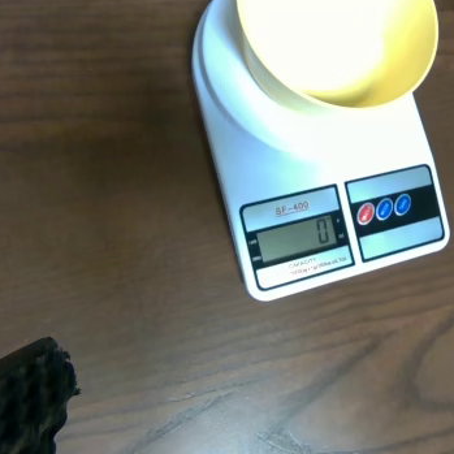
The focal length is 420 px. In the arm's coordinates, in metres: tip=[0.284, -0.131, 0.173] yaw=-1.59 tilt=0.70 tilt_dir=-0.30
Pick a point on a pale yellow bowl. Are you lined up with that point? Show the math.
Pale yellow bowl: pixel (340, 39)
Spot straight below the gripper: (204, 333)
Gap right in the picture ≈ 0.076 m
Gap up in the picture ≈ 0.188 m
Picture right, in the arm's axes = (cos(yaw), sin(yaw)) = (cos(-1.59), sin(-1.59)) = (-0.019, -1.000)
Picture up, in the arm's axes = (-sin(yaw), cos(yaw)) = (1.000, -0.019)
Move = gap right * picture right + gap up * picture up = 0.076 * (-0.019, -1.000) + 0.188 * (1.000, -0.019) = (0.187, -0.080) m
Goal = tip + move = (0.284, -0.131) + (0.187, -0.080) = (0.471, -0.211) m
Length of the move = sqrt(0.187^2 + (-0.080)^2) = 0.203 m
Lined up (within 0.02 m)? 0.203 >= 0.02, so no
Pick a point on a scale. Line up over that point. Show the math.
Scale: pixel (328, 172)
Spot straight below the gripper: (204, 333)
Gap right in the picture ≈ 0.075 m
Gap up in the picture ≈ 0.103 m
Picture right, in the arm's axes = (cos(yaw), sin(yaw)) = (cos(-1.59), sin(-1.59)) = (-0.019, -1.000)
Picture up, in the arm's axes = (-sin(yaw), cos(yaw)) = (1.000, -0.019)
Move = gap right * picture right + gap up * picture up = 0.075 * (-0.019, -1.000) + 0.103 * (1.000, -0.019) = (0.102, -0.077) m
Goal = tip + move = (0.284, -0.131) + (0.102, -0.077) = (0.386, -0.208) m
Length of the move = sqrt(0.102^2 + (-0.077)^2) = 0.128 m
Lined up before the move (within 0.02 m)? 0.128 >= 0.02, so no
